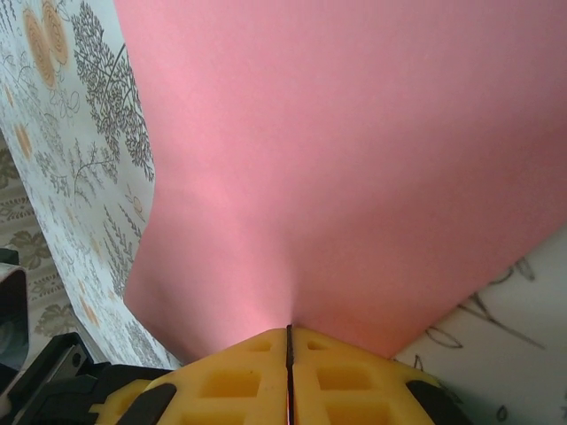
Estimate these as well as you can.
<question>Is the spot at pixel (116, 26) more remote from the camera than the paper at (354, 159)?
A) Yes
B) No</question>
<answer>A) Yes</answer>
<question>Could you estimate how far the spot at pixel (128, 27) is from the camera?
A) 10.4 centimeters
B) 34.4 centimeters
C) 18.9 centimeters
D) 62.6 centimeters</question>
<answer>A) 10.4 centimeters</answer>
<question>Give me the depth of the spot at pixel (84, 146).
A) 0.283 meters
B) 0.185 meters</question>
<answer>B) 0.185 meters</answer>
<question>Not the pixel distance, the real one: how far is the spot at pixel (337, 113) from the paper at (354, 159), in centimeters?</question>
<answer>0.9 centimeters</answer>
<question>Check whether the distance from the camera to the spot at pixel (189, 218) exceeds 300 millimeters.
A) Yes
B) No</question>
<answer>B) No</answer>
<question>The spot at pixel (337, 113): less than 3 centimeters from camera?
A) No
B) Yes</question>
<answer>A) No</answer>
